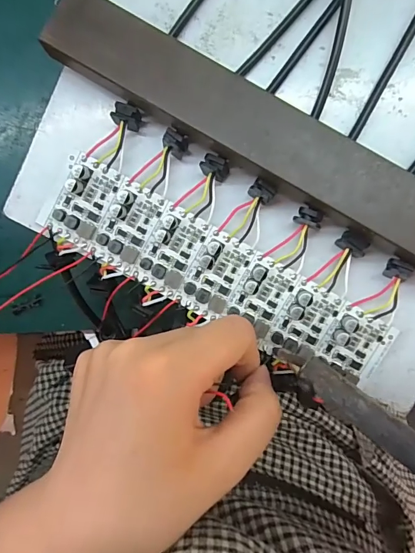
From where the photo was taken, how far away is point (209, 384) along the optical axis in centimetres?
15.3

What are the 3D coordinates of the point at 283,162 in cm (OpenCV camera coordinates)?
(3.2, -4.8, 16.9)

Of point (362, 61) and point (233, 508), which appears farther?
point (233, 508)

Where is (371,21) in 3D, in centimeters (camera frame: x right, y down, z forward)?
(7.4, -11.5, 18.0)

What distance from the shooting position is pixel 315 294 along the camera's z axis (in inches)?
7.51

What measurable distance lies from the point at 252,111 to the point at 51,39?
0.090m

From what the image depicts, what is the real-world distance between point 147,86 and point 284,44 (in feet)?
0.221

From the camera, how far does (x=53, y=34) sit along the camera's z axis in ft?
0.556

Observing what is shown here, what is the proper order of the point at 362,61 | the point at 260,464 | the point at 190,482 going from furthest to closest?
the point at 260,464 > the point at 362,61 > the point at 190,482

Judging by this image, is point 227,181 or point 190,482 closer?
point 190,482

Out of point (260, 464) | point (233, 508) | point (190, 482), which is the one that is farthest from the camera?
point (260, 464)

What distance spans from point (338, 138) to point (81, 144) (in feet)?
0.385

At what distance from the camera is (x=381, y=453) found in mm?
356

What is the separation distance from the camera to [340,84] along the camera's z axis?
7.27 inches

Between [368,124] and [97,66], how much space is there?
123mm

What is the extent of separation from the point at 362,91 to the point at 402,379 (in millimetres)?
137

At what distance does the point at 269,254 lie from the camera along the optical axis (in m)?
0.190

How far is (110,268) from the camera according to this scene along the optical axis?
0.650ft

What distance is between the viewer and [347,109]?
0.608ft

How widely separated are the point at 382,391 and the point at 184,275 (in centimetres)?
11.1

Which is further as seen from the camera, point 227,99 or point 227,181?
point 227,181

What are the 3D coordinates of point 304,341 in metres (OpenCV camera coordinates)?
(0.046, 0.031, 0.194)

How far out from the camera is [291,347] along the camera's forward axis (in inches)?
7.48
